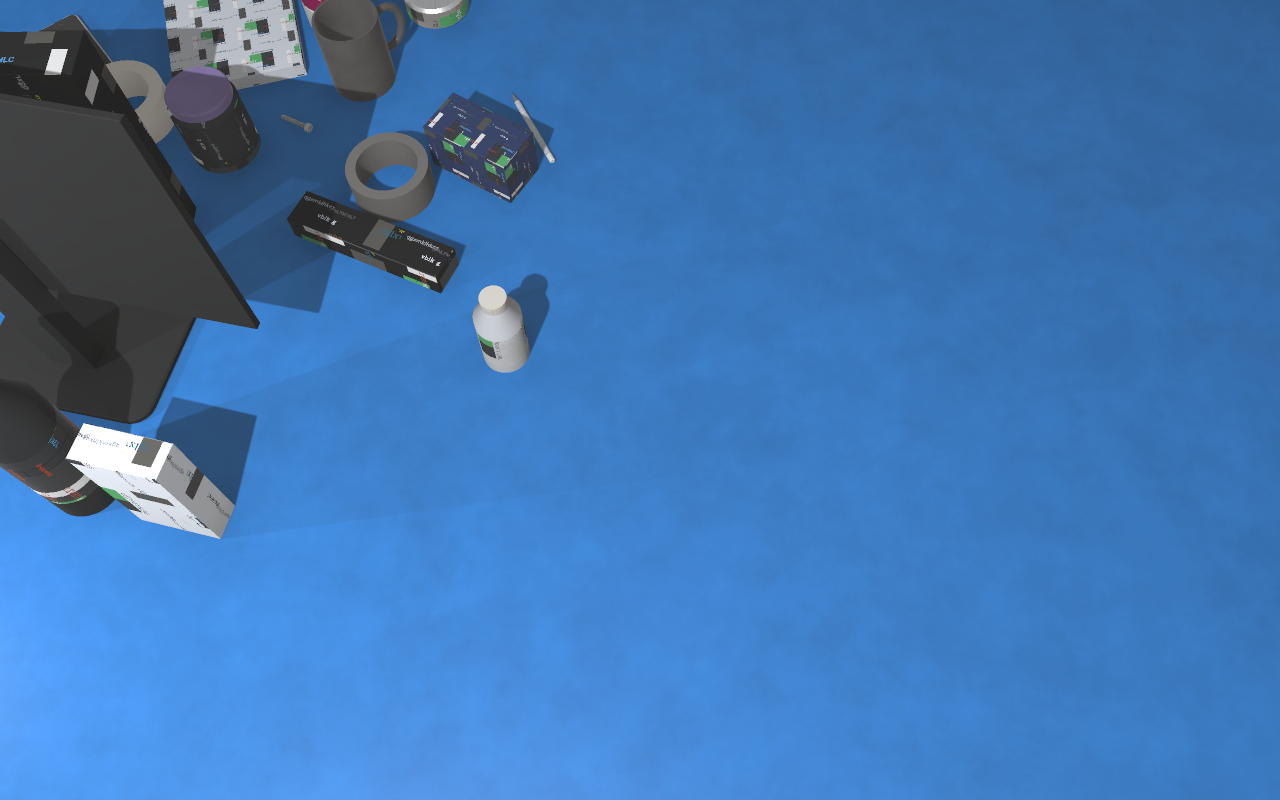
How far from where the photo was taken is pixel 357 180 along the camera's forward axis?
4.339 feet

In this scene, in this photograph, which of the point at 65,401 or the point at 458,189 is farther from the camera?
the point at 458,189

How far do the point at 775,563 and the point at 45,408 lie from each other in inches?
29.26

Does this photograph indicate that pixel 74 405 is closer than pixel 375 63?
Yes

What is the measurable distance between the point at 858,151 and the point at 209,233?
32.22 inches

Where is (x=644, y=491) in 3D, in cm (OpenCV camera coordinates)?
(0.5, 10.0, 119.4)

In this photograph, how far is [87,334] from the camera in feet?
4.032

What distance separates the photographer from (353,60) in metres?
1.370

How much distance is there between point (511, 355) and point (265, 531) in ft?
1.071

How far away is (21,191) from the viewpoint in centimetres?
97.0

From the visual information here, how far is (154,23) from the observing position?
4.930 ft

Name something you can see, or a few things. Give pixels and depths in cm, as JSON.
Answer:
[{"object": "mug", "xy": [362, 56], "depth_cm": 137.0}]

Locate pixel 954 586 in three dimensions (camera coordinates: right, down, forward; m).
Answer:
(0.329, 0.195, 1.143)

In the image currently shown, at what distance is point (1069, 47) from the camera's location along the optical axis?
146.2cm

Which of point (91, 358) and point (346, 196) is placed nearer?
point (91, 358)

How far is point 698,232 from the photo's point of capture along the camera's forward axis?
1.341m

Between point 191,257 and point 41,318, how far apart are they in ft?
0.863

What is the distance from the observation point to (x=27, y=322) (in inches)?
46.21
